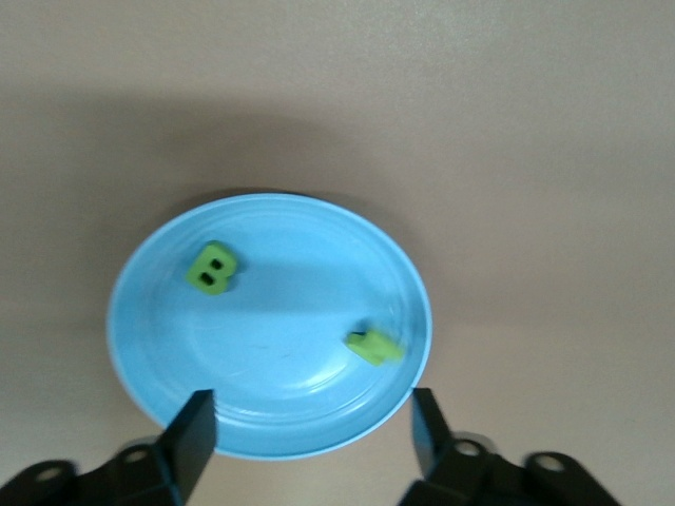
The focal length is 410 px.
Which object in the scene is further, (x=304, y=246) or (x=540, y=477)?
(x=304, y=246)

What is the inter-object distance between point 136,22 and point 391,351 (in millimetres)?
240

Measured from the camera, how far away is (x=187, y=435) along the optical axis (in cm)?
12.5

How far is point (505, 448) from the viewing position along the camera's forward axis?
13.63 inches

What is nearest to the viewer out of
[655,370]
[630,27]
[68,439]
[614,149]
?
[630,27]

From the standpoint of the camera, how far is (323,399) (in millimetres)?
299

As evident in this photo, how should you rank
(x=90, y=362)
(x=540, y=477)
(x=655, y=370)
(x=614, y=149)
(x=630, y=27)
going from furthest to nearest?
1. (x=655, y=370)
2. (x=90, y=362)
3. (x=614, y=149)
4. (x=630, y=27)
5. (x=540, y=477)

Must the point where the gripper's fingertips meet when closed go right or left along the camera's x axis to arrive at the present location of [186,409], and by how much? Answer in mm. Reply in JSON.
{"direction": "left", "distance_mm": 40}

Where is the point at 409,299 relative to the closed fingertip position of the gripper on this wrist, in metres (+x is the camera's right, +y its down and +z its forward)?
(0.055, -0.031, 0.095)

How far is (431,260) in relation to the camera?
269 millimetres

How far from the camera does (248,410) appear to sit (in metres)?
0.296

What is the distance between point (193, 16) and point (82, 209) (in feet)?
0.409

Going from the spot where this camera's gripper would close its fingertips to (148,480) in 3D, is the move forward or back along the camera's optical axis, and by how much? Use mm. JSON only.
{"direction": "back", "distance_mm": 66}

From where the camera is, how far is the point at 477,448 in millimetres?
108

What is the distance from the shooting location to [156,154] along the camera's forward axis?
0.745ft

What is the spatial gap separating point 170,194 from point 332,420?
0.193 metres

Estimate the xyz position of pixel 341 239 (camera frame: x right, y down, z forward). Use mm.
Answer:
(1, -9, 248)

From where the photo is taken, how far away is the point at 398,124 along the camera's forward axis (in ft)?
0.761

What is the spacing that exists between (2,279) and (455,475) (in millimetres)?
281

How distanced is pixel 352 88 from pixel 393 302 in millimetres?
132

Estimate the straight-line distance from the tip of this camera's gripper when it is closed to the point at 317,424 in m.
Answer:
0.151

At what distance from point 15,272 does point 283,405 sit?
193 millimetres

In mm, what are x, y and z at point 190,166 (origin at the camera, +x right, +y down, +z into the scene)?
(-85, -50, 231)

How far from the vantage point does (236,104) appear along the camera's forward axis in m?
0.221

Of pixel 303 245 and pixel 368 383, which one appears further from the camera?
pixel 368 383

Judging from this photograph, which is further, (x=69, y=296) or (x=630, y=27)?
(x=69, y=296)

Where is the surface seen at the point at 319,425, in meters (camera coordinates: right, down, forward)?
(-0.015, 0.126, 0.299)
